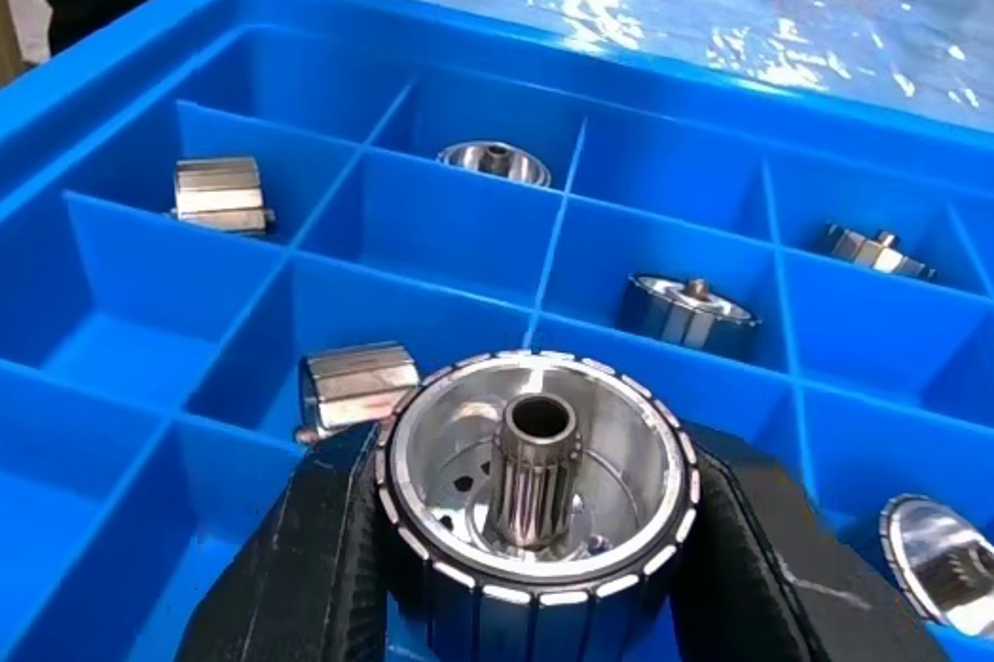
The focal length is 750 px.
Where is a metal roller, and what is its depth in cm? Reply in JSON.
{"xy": [539, 486], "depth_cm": 7.6}
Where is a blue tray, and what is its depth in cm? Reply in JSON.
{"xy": [67, 361], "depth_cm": 17.4}
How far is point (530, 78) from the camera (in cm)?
22.5
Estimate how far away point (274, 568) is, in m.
0.066
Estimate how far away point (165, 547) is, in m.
0.131
